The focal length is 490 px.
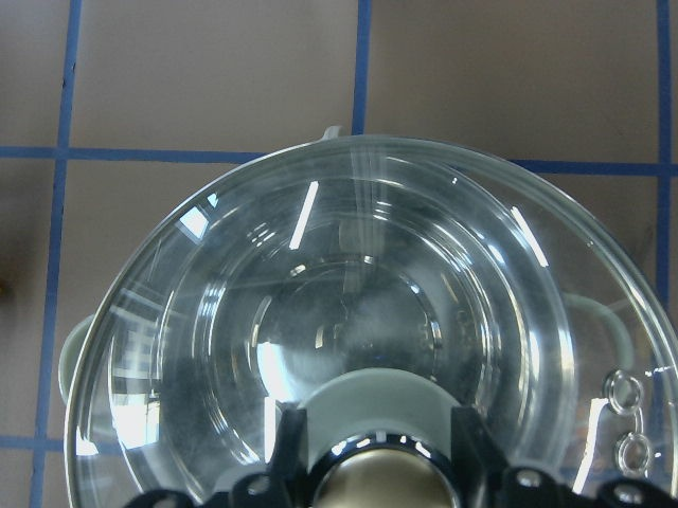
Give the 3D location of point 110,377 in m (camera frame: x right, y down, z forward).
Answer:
(-0.100, 0.054, 0.209)

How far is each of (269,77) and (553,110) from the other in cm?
22.8

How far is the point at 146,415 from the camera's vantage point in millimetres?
222

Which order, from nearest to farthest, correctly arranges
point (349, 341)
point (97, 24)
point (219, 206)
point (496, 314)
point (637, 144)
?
point (219, 206) → point (496, 314) → point (349, 341) → point (637, 144) → point (97, 24)

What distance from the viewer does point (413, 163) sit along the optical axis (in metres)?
0.219

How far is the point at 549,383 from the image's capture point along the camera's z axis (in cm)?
23.8

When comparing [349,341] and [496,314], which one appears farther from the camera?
[349,341]

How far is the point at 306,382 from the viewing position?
29.0 centimetres

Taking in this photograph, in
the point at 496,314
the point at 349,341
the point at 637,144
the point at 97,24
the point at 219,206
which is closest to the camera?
the point at 219,206

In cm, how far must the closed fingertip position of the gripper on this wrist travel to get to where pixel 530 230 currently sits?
11.7

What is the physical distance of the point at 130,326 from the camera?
0.702 feet

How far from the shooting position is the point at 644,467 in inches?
8.05

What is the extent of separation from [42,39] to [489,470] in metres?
0.472

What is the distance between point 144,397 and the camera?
0.222 meters

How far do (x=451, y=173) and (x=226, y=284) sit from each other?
0.125m

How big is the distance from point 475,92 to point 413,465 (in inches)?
12.87

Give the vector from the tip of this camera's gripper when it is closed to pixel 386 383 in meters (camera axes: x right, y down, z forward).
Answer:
(0.003, -0.016, 0.001)

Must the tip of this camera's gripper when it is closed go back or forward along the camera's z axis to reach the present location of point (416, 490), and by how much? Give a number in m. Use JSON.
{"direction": "back", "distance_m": 0.030}

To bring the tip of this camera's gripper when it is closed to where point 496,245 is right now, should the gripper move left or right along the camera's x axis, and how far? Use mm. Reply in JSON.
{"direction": "right", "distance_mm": 62}

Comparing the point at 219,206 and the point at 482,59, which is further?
the point at 482,59

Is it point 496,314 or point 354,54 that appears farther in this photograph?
point 354,54

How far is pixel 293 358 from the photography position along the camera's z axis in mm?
289

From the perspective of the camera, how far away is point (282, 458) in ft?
0.403

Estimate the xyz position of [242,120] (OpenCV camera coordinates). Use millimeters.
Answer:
(-84, -106, 397)

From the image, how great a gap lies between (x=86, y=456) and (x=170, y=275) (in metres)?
0.081

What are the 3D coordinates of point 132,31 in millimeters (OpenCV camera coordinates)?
(-177, -183, 406)

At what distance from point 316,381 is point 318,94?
0.753 ft
